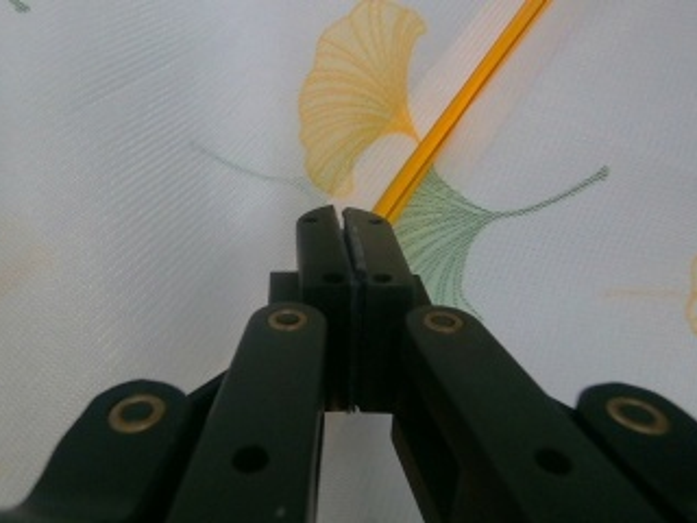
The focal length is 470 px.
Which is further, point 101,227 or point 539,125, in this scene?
point 539,125

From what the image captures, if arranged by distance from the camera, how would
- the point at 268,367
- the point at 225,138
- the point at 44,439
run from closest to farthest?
the point at 268,367
the point at 44,439
the point at 225,138

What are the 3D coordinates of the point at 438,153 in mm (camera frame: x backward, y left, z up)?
(-131, -24, 29)

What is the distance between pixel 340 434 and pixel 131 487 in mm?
65

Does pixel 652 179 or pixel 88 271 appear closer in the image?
pixel 88 271

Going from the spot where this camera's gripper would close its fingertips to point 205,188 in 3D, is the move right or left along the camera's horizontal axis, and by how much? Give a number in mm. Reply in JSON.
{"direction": "left", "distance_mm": 36}

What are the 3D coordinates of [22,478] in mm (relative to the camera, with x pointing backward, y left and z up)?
(-95, 70, -47)

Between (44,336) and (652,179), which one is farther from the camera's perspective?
(652,179)

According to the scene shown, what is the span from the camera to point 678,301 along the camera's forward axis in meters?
0.131

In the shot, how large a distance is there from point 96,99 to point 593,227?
0.138 m

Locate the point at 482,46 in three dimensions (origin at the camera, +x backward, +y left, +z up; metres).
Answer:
(-0.143, -0.039, 0.063)

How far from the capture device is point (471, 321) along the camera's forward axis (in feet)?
0.248

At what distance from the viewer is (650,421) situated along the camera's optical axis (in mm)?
60

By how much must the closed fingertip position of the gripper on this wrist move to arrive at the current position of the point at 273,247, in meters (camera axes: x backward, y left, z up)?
(-0.004, 0.019, 0.006)

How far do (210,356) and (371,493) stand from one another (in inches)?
1.87

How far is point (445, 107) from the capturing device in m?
0.135

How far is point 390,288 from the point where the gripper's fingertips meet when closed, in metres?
0.036

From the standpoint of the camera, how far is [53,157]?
11.4cm

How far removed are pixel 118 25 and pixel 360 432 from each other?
0.416 ft

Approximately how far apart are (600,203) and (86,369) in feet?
0.453

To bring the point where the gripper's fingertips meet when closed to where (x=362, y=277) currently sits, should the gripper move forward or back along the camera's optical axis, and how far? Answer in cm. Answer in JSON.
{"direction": "back", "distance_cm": 3.4}

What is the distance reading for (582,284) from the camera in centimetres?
12.8

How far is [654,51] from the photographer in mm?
154

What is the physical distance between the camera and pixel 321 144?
12.6 cm

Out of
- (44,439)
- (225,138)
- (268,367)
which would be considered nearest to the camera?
(268,367)

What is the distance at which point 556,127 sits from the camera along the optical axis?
13.9cm

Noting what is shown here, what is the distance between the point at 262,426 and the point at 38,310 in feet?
0.267
